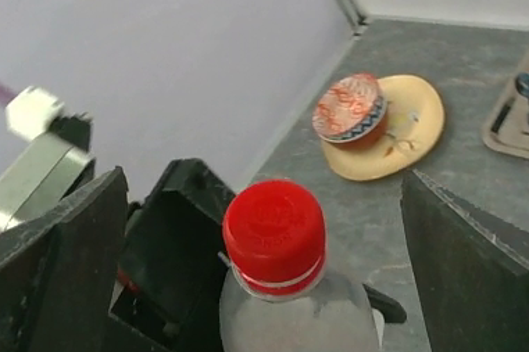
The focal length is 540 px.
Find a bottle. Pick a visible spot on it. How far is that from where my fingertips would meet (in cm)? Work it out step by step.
Where the fingertips would meet: pixel (263, 183), depth ≈ 14.9 cm
Bottle: pixel (299, 336), depth ≈ 20.4 cm
Forward = object depth - fingertip depth = 20.4 - 14.9 = 5.5 cm
Right of the fingertips ≈ 1.3 cm
Down from the fingertips ≈ 6.6 cm
Distance = √(forward² + right² + down²) = √(5.5² + 1.3² + 6.6²) = 8.7 cm
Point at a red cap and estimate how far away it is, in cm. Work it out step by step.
Pixel: (275, 227)
Edges: (274, 180), (274, 294)
Apparent size = 294 - 180 = 114 px
Physical size ≈ 3.5 cm
Depth = focal length × physical size / apparent size = 540 × 3.5 / 114 = 16.6 cm
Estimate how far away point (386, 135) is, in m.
0.83
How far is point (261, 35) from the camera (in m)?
0.99
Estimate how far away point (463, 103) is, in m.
0.81
